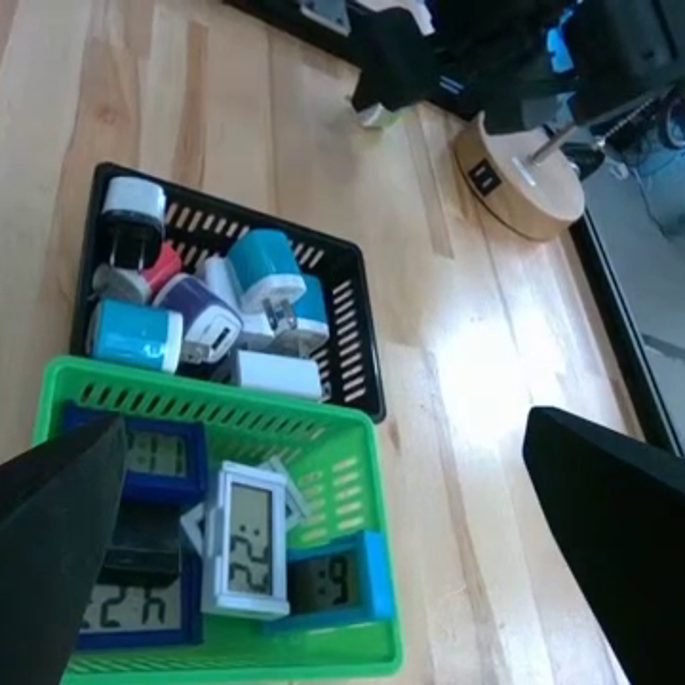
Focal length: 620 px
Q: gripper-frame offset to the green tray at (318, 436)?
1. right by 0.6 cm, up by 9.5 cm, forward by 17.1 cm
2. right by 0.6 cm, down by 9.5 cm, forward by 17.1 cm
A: 2
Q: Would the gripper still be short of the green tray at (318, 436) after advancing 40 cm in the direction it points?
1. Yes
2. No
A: 2
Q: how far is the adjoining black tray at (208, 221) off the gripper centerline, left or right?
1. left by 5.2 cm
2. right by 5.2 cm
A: 1
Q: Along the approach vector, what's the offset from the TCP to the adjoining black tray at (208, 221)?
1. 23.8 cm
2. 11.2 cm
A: 1
